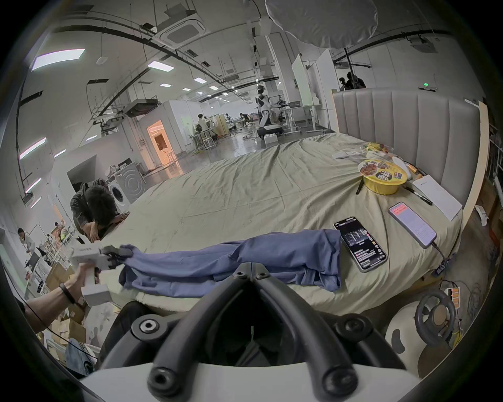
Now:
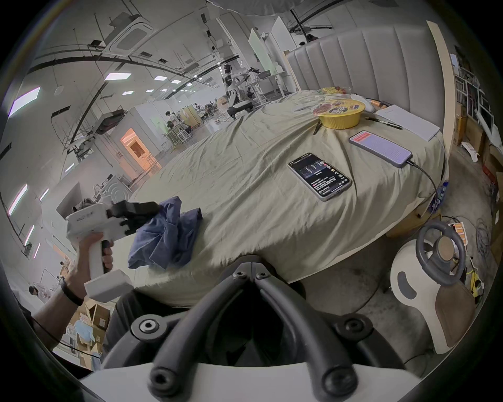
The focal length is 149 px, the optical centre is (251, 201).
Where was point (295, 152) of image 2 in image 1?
[339, 210]
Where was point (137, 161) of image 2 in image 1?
[157, 154]
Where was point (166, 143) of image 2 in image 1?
[190, 145]
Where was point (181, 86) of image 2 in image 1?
[217, 93]
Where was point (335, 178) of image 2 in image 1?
[375, 252]
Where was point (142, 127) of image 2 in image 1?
[171, 123]
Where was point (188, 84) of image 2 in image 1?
[224, 93]
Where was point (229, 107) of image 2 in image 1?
[260, 127]
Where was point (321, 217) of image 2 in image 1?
[358, 288]
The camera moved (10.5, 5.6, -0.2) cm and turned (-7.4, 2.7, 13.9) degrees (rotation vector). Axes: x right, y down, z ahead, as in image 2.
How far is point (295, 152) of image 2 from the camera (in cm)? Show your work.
Same point in image 1: (339, 210)
Lens distortion: too large to triangulate
Depth ≈ 38.7 cm
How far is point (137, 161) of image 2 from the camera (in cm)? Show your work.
Same point in image 1: (157, 154)
Lens distortion: too large to triangulate
Depth ≈ 585.6 cm
